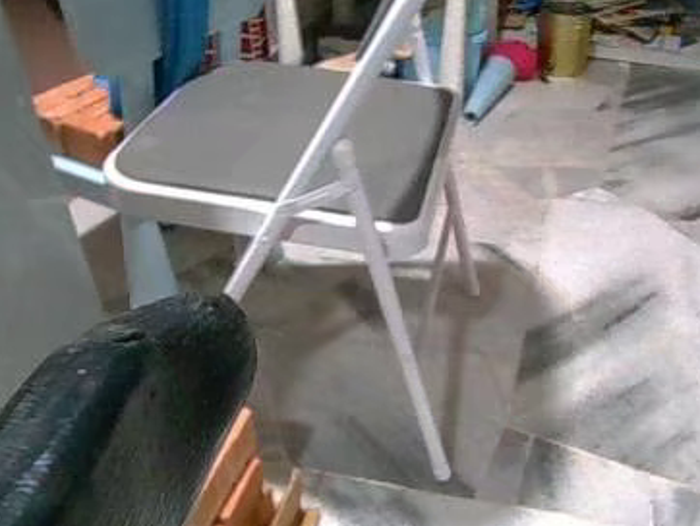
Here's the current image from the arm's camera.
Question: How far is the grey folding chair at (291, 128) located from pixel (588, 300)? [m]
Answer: 0.627

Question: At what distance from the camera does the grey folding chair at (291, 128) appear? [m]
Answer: 0.984

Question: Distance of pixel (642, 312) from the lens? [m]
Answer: 1.287

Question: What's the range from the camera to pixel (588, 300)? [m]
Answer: 1.315

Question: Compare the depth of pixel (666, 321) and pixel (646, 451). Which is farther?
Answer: pixel (666, 321)

